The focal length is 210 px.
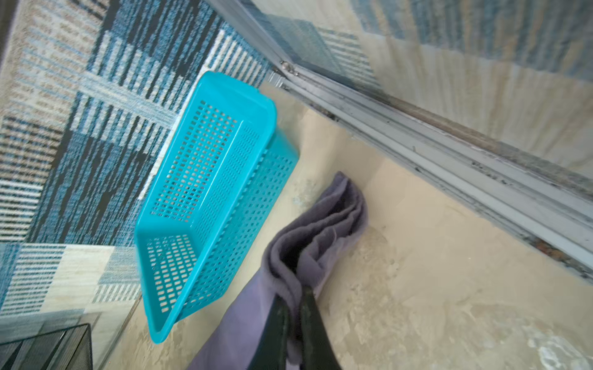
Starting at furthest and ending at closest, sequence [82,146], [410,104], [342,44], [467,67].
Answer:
[82,146]
[410,104]
[342,44]
[467,67]

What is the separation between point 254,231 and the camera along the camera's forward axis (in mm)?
339

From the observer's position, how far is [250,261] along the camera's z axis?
0.357m

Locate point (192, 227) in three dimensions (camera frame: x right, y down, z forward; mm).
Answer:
(-236, 96, 491)

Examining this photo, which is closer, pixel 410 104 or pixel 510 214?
pixel 510 214

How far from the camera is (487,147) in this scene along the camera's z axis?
0.752 feet

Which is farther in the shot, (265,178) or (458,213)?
(265,178)

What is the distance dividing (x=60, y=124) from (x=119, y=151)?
88 mm

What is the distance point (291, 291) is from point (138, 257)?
1.382 ft

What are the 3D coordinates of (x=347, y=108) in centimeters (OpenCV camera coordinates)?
(9.3, -11.8, 35.3)

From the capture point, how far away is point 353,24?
0.192m

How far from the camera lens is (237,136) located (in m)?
0.458

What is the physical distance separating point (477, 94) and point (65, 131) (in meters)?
0.579

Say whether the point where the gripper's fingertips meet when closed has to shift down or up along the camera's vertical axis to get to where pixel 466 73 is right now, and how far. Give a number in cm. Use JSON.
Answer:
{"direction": "up", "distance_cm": 12.6}

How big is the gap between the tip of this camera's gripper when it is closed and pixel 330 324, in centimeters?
19.3

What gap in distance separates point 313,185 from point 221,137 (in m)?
0.253

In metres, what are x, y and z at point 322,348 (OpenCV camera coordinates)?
(0.009, 0.046, 0.062)

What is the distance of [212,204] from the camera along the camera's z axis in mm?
463

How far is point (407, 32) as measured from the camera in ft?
0.509

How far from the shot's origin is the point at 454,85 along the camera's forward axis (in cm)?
17.3

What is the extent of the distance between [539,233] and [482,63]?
0.148 metres

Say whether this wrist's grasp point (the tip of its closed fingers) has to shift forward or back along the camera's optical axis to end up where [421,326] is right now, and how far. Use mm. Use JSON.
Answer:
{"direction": "forward", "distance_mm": 102}

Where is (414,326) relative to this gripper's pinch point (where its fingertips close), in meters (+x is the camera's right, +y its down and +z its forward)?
(0.117, 0.078, 0.105)

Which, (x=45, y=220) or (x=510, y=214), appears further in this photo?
(x=45, y=220)

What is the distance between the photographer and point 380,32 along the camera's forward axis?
17.6 cm

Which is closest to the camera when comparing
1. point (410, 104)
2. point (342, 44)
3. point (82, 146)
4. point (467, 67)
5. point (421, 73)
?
point (467, 67)

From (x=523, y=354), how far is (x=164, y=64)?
0.572 meters
